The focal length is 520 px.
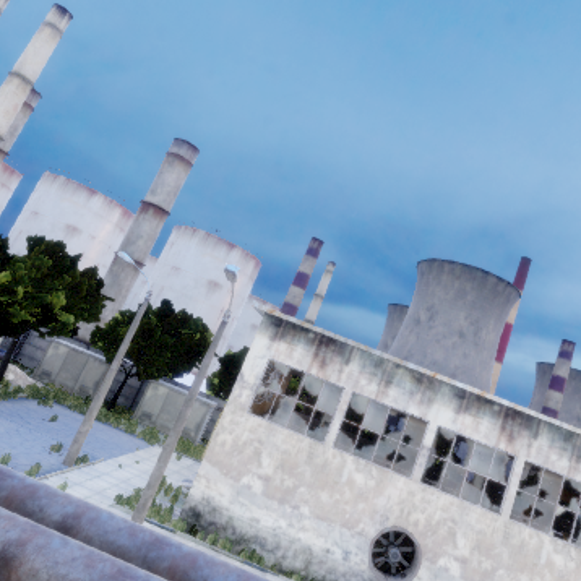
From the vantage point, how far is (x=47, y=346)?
44965 millimetres

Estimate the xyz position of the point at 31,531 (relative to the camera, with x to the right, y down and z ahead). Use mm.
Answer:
(-2243, 2114, 4911)

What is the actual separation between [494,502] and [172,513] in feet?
87.5

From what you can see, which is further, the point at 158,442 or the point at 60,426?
the point at 158,442

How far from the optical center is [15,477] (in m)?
6.02

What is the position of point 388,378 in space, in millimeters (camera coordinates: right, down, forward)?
(4607, 4050, 23722)

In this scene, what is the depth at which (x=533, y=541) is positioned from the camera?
2201cm

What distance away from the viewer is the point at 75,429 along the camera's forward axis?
33.6 m

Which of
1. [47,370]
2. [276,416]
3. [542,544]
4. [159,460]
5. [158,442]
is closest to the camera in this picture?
[159,460]

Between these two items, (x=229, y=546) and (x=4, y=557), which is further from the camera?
(x=229, y=546)

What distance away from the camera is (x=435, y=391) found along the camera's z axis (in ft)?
77.0

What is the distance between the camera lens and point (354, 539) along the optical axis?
22561mm

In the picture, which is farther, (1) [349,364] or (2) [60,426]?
(2) [60,426]

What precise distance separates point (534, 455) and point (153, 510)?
1693 centimetres

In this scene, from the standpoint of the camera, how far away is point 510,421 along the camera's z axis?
2300cm

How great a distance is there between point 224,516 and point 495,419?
41.4 feet

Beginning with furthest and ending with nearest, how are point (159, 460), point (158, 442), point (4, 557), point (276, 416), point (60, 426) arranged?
point (276, 416) → point (158, 442) → point (60, 426) → point (159, 460) → point (4, 557)

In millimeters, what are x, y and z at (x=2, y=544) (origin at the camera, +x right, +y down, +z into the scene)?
(-2412, 2149, 4767)

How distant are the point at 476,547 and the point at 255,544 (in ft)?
30.8

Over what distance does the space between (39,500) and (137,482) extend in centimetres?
2340

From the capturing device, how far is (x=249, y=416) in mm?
23854

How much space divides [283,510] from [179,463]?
14.0 m

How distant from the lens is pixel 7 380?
124ft
